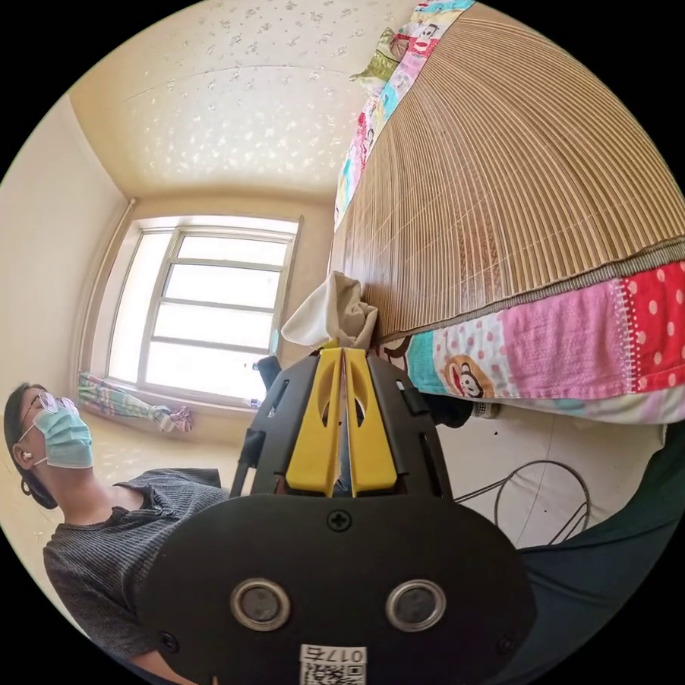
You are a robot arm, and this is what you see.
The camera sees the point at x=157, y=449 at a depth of 125 centimeters.
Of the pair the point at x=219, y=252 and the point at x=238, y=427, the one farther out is the point at x=219, y=252.
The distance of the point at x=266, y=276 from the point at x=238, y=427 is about 156 centimeters.
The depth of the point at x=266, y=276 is 216 centimeters.
